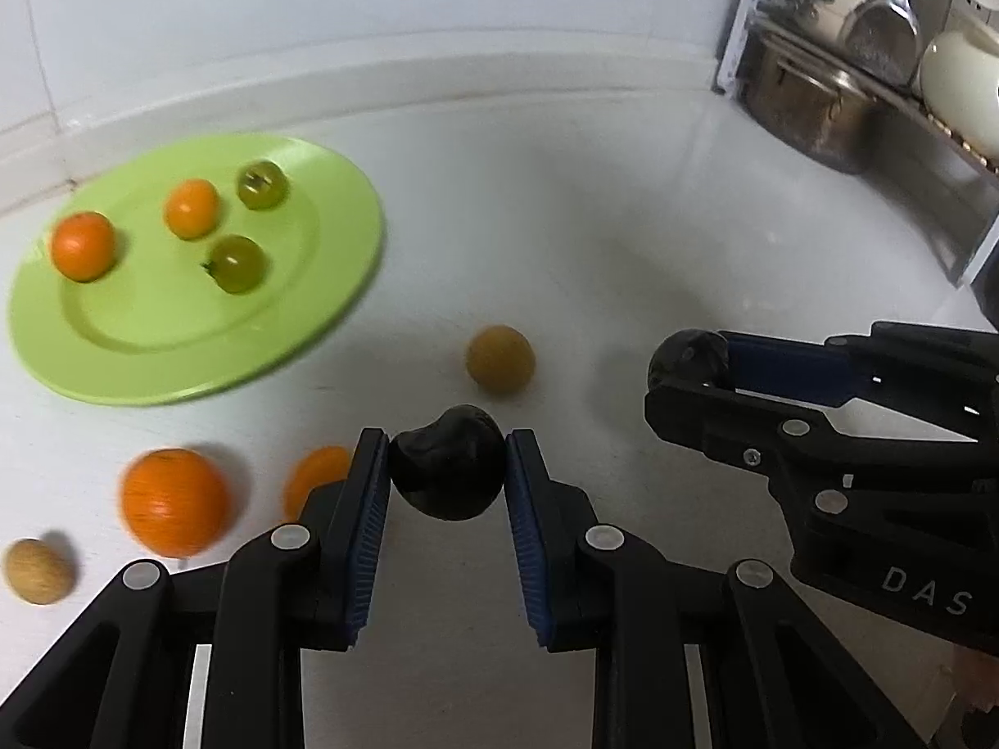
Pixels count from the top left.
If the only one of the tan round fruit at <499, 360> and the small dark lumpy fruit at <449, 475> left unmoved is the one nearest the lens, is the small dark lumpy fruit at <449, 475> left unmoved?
Yes.
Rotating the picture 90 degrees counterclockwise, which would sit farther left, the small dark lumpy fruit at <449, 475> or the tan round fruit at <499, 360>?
The tan round fruit.
